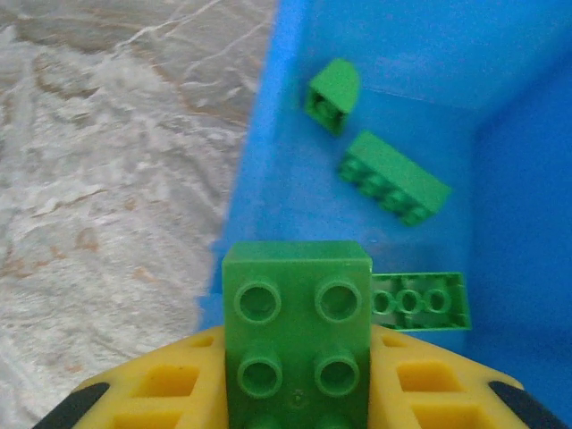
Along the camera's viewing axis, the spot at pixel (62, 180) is 9.0 inches out.
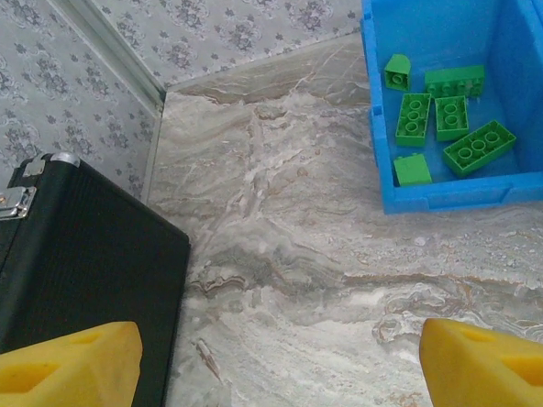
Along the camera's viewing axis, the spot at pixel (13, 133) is 16.1 inches out.
